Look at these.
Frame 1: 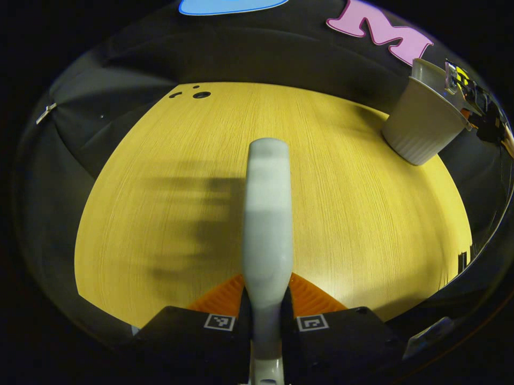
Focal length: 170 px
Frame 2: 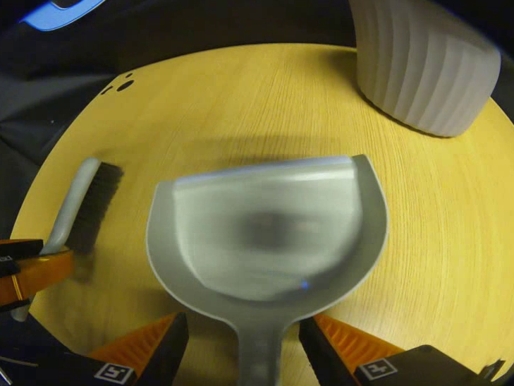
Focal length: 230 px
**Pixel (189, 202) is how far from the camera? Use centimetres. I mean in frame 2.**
19.3

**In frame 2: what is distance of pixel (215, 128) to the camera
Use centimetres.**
26.4

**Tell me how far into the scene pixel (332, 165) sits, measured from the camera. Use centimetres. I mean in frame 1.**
28.1

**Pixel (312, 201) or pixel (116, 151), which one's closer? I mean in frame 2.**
pixel (312, 201)

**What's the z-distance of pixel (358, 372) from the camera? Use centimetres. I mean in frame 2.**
5.9

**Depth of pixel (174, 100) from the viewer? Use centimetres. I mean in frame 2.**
32.0

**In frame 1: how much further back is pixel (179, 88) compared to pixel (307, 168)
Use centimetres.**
16.5

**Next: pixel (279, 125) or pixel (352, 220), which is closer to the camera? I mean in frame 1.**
pixel (352, 220)

